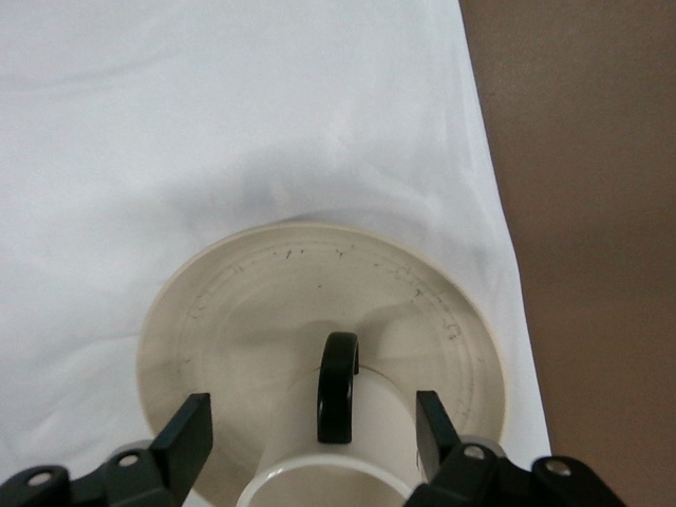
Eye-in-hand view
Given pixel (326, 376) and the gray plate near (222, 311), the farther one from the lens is the gray plate near (222, 311).
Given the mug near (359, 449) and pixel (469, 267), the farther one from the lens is pixel (469, 267).
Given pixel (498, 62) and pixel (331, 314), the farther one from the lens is pixel (331, 314).
